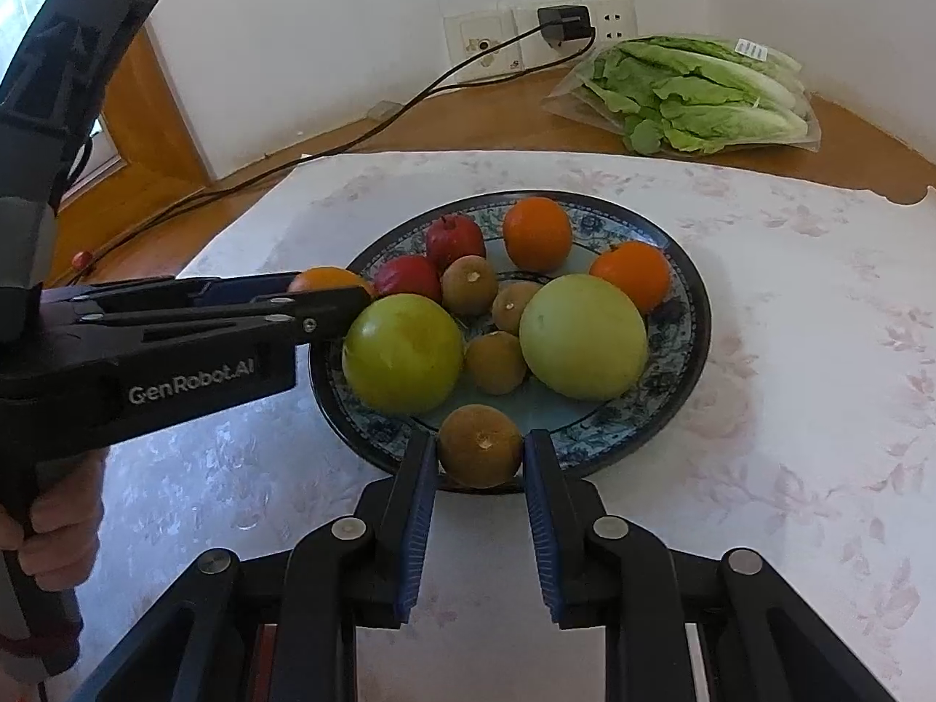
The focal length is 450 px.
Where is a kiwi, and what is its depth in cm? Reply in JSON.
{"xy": [481, 444], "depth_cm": 11.3}
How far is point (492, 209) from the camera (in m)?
0.251
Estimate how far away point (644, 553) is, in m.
0.068
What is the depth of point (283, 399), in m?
0.197
